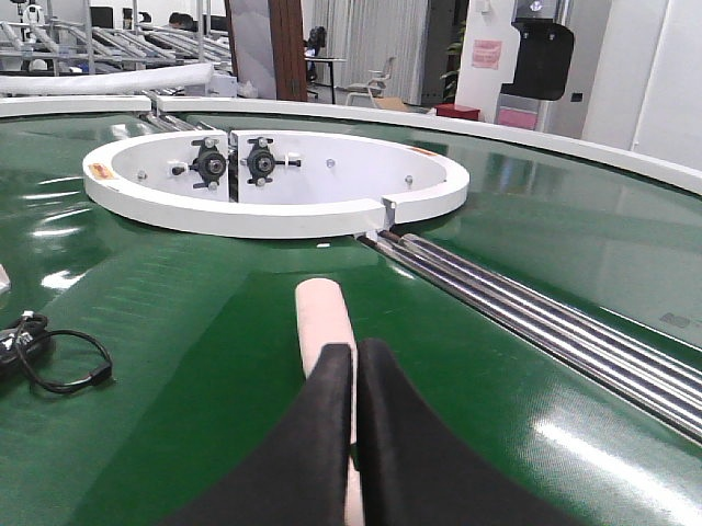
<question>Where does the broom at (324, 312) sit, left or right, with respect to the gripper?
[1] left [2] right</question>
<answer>[1]</answer>
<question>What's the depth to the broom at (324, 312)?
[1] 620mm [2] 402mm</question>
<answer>[2]</answer>
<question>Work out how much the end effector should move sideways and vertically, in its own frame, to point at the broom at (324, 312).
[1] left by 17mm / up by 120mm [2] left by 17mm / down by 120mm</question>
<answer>[2]</answer>
